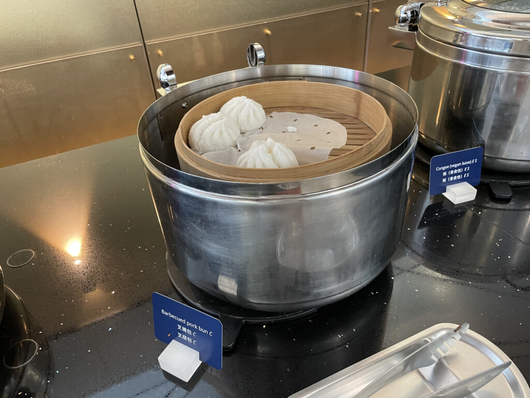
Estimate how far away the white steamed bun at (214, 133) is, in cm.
64.0
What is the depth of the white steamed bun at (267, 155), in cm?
56.2
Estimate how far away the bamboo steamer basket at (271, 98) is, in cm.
66.3
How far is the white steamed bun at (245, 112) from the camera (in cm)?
67.7
